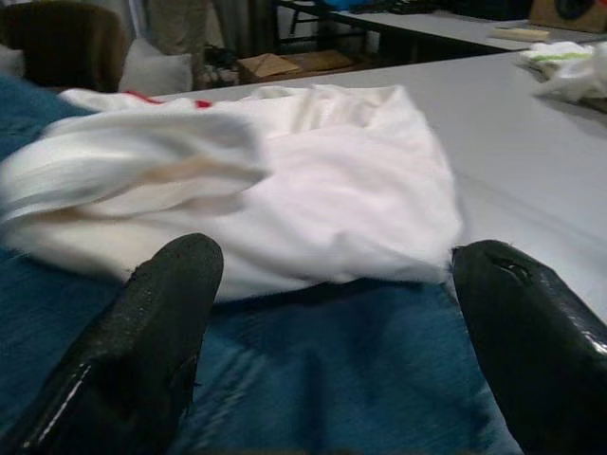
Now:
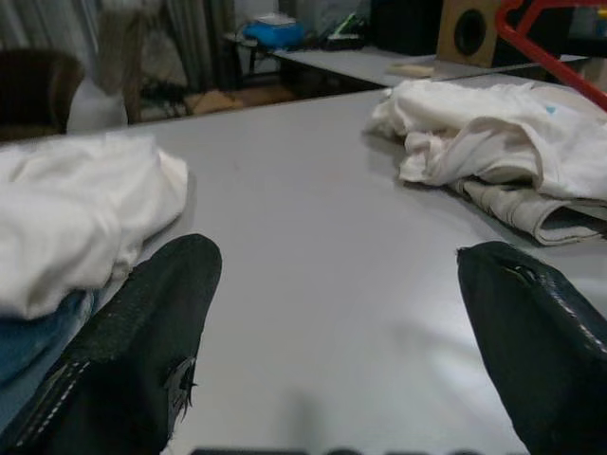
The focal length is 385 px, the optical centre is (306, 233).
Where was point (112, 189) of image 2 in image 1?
[420, 143]
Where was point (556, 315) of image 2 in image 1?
on the gripper
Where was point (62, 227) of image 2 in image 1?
[440, 183]
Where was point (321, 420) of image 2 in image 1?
out of view
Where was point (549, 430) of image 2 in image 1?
on the gripper
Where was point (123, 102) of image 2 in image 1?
[189, 63]
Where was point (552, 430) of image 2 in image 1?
on the gripper
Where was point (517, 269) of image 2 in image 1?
on the gripper
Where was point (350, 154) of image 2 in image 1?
[549, 117]
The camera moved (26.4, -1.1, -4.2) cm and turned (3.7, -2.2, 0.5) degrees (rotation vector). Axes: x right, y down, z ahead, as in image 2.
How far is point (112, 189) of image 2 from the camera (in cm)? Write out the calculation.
Match in image 1: (420, 143)
Lens distortion: small
Corrected for the turn = (420, 143) rotated by (-3.7, 2.2, -0.5) degrees = (434, 167)
Parallax in x = 434 - 112 = 322 px
Pixels from centre = 434 - 306 = 128 px
Depth = (focal length * move right - pixels from centre * move ahead) / parallax = (385 * 26.4 - 128 * (-4.2)) / 322 = (10164 - (-537.6)) / 322 = 10701.6 / 322 = 33.2 cm
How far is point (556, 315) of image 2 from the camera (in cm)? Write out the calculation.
Match in image 1: it moves with the camera, so can't triangulate
Estimated depth ≈ 6.6 cm
